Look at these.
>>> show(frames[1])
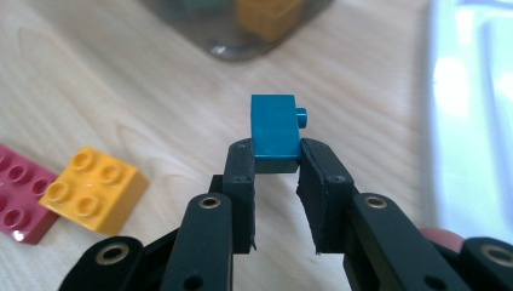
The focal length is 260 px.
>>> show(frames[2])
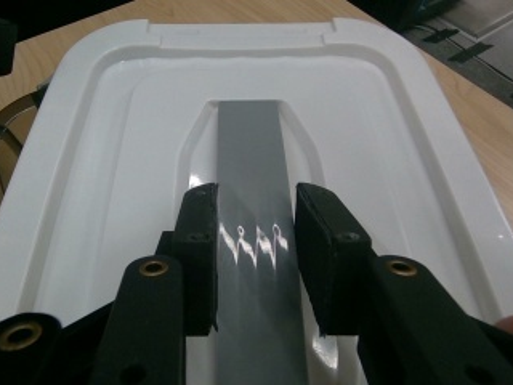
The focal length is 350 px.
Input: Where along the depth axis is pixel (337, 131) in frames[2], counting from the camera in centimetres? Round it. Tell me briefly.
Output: The depth of pixel (337, 131) in frames[2] is 14 cm.
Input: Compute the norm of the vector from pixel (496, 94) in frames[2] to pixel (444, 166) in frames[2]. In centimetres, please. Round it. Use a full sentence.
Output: The distance separating pixel (496, 94) in frames[2] and pixel (444, 166) in frames[2] is roughly 152 cm.
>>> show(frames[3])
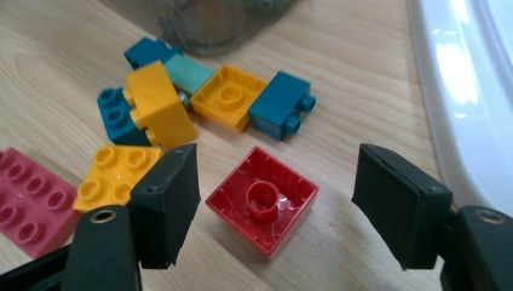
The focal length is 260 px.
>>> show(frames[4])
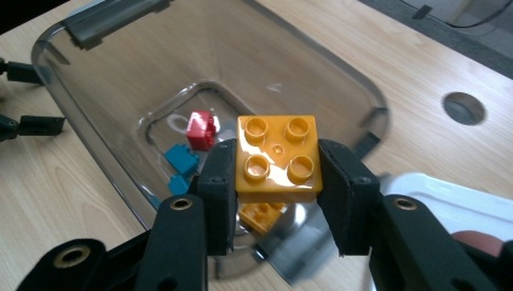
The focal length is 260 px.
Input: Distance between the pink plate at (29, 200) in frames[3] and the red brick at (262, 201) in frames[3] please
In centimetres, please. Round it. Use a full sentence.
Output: The estimated distance from the red brick at (262, 201) in frames[3] to the pink plate at (29, 200) in frames[3] is 11 cm.
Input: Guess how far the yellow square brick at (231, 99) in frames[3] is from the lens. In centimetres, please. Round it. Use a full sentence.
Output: In camera coordinates, the yellow square brick at (231, 99) in frames[3] has a depth of 15 cm.
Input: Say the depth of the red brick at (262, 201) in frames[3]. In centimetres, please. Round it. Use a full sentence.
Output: The red brick at (262, 201) in frames[3] sits 11 cm from the camera.
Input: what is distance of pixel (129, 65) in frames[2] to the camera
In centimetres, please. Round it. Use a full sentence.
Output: Pixel (129, 65) in frames[2] has a depth from the camera of 16 cm.
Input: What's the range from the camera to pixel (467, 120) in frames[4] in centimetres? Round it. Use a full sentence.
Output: In camera coordinates, pixel (467, 120) in frames[4] has a depth of 32 cm.
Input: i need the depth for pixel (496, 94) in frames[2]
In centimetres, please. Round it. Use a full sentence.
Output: Looking through the camera, pixel (496, 94) in frames[2] is about 135 cm away.
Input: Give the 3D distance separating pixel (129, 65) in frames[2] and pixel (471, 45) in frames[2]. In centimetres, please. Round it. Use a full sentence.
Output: The estimated distance from pixel (471, 45) in frames[2] to pixel (129, 65) in frames[2] is 171 cm.
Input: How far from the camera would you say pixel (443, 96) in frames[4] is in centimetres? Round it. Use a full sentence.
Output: The camera sees pixel (443, 96) in frames[4] at a depth of 33 cm.
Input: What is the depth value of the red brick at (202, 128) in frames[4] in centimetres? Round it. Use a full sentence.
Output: From where the picture was taken, the red brick at (202, 128) in frames[4] is about 27 cm away.
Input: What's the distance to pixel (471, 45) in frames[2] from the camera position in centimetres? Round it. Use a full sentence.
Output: The camera is separated from pixel (471, 45) in frames[2] by 149 cm.
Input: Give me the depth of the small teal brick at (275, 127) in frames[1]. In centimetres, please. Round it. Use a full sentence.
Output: The estimated depth of the small teal brick at (275, 127) in frames[1] from the camera is 10 cm.
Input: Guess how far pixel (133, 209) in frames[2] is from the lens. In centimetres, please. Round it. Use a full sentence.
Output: From the look of it, pixel (133, 209) in frames[2] is 12 cm from the camera.
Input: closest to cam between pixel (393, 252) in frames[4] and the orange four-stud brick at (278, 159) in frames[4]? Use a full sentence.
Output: Pixel (393, 252) in frames[4] and the orange four-stud brick at (278, 159) in frames[4] differ in depth, and the closer of them is pixel (393, 252) in frames[4].
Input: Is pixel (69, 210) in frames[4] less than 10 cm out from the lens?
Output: No.
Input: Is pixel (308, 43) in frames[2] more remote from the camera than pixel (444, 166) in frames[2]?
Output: Yes.
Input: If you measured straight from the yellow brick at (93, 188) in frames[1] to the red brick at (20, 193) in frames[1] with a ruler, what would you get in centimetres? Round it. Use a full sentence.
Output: The estimated distance from the red brick at (20, 193) in frames[1] to the yellow brick at (93, 188) in frames[1] is 4 cm.
